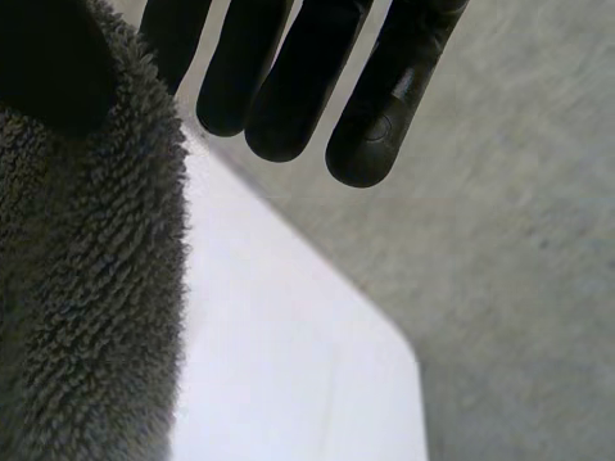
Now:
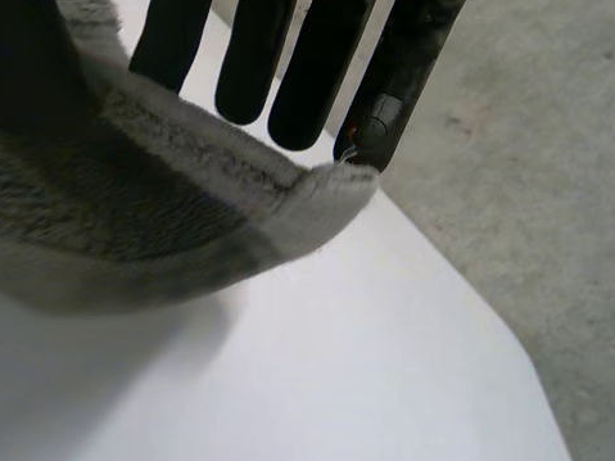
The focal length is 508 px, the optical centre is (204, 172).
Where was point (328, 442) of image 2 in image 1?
[173, 457]
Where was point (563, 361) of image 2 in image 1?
[445, 357]
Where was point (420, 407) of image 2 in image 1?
[266, 422]
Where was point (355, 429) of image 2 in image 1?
[198, 446]
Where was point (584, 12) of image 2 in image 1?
[432, 82]
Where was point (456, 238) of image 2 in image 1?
[355, 263]
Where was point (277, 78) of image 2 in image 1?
[201, 139]
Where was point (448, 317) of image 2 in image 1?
[327, 340]
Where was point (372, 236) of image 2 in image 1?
[264, 282]
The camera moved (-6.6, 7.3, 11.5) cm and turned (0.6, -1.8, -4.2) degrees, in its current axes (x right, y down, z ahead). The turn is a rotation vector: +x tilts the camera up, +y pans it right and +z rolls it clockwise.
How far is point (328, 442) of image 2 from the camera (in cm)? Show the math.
Same point in image 1: (173, 457)
Lens distortion: small
With the camera's turn undone = (173, 457) rotated by (-0.6, 1.8, 4.2) degrees = (168, 461)
Shift in x = 168 - 328 = -160 px
Pixels from centre = 168 - 204 = -36 px
Depth = (focal length * move right - pixels from centre * move ahead) / shift = (508 * (-6.6) - (-36) * 11.5) / (-160) = (-3352.8 - (-414)) / (-160) = -2938.8 / (-160) = 18.4 cm
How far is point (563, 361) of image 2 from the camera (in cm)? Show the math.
Same point in image 1: (445, 357)
Lens distortion: small
With the camera's turn undone = (445, 357) rotated by (-0.6, 1.8, 4.2) degrees = (451, 384)
Shift in x = 451 - 563 = -112 px
Pixels from centre = 451 - 204 = 247 px
Depth = (focal length * move right - pixels from centre * move ahead) / shift = (508 * (-6.6) - 247 * 11.5) / (-112) = (-3352.8 - 2840.5) / (-112) = -6193.3 / (-112) = 55.3 cm
